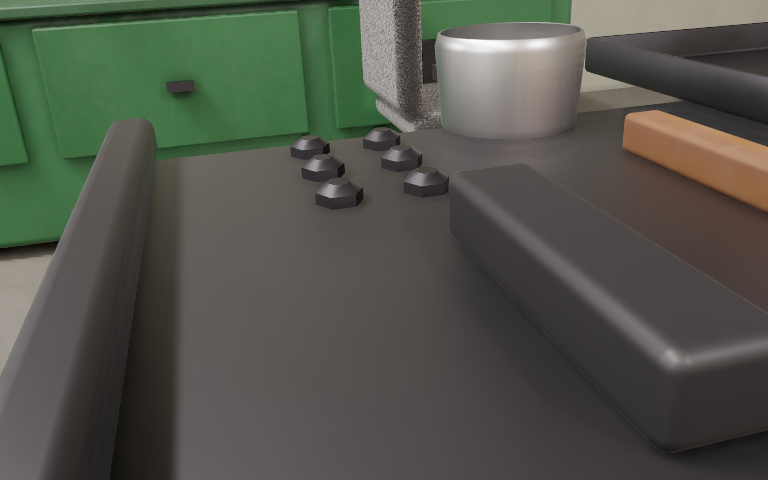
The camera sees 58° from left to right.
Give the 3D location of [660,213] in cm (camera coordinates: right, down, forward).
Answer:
(16.4, -1.6, 41.2)

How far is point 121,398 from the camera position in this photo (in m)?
0.265

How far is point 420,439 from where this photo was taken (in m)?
0.235

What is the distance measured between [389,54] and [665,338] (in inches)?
72.26

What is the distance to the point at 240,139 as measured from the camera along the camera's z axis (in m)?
2.477

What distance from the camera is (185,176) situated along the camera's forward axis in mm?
525

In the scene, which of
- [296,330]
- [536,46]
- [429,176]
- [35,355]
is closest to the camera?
[35,355]

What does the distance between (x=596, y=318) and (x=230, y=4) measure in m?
2.283

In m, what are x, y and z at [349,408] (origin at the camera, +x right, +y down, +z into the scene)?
(-0.013, 0.061, 0.253)

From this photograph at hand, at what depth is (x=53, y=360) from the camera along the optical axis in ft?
0.743

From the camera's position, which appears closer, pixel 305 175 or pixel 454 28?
pixel 305 175

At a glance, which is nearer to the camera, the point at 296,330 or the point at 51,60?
the point at 296,330

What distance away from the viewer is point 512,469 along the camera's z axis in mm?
220

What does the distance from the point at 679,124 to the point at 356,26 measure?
2086 mm

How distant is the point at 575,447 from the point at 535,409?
23 millimetres

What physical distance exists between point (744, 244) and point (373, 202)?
8.53 inches

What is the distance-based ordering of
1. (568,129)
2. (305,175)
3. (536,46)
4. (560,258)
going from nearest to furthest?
(560,258) → (305,175) → (536,46) → (568,129)

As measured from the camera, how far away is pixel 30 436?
0.626 ft

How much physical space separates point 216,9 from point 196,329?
7.283 feet

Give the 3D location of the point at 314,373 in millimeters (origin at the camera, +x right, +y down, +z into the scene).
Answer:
(-27, 53, 274)

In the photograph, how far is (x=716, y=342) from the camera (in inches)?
8.27

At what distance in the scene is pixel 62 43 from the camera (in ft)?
7.277
